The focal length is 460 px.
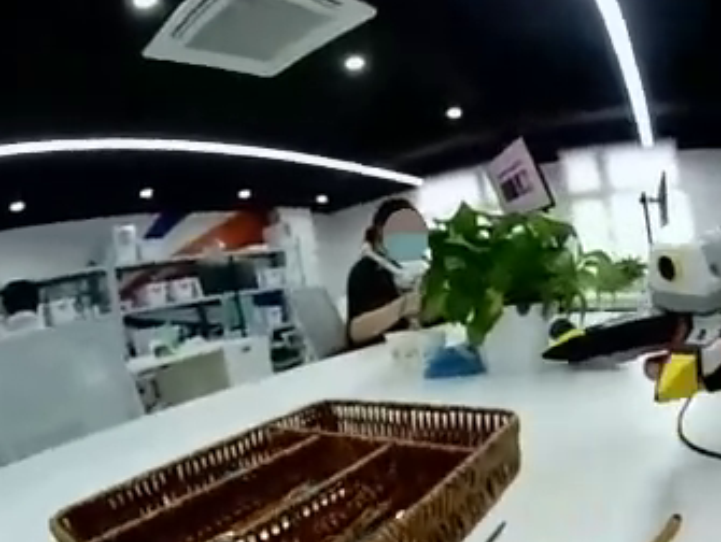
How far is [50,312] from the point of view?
3.651 m

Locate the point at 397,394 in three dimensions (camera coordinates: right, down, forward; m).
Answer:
(0.063, 0.208, 0.744)

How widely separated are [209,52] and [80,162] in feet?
7.044

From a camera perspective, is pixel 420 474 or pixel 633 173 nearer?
pixel 420 474

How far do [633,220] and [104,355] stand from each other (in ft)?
15.813

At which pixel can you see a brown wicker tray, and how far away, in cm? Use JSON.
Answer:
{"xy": [285, 540], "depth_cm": 24.9}

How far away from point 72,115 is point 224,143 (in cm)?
153.9

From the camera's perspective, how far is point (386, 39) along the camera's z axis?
9.649 feet

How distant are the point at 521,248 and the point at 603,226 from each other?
432.6 centimetres

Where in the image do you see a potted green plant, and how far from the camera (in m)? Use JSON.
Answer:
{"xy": [511, 267], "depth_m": 0.731}

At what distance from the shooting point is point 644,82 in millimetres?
3230

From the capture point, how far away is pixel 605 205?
4.378m

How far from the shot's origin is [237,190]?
549.4cm

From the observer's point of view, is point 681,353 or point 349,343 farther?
point 349,343

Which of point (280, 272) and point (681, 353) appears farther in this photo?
point (280, 272)

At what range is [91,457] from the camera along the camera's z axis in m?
0.592

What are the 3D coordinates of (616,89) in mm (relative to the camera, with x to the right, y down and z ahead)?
(2339, -1910, 3594)

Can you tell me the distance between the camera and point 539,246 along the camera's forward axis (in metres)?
0.724

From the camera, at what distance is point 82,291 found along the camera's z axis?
3959 millimetres
